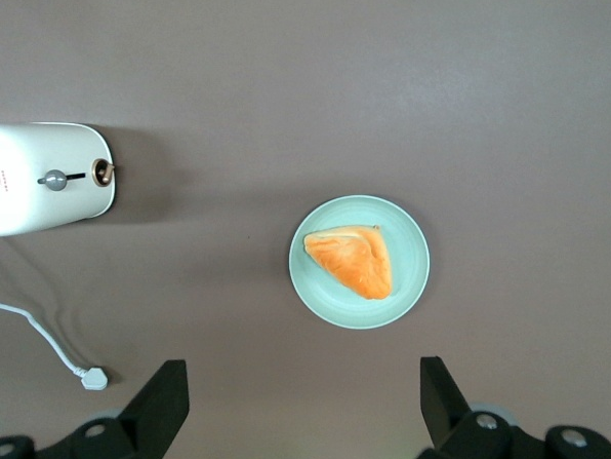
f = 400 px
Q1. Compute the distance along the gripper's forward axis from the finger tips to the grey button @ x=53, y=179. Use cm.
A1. 29.8 centimeters.

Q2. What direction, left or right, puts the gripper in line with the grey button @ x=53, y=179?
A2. Left.

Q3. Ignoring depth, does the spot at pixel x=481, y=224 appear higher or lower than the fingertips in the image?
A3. Higher.

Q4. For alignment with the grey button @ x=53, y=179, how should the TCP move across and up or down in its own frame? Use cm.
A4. Left 30.8 centimeters; up 6.0 centimeters.

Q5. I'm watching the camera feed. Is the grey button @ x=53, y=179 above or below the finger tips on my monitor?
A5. Above.

